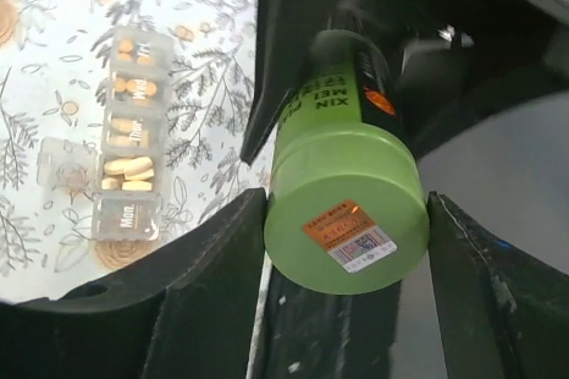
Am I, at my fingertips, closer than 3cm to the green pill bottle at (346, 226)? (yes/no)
yes

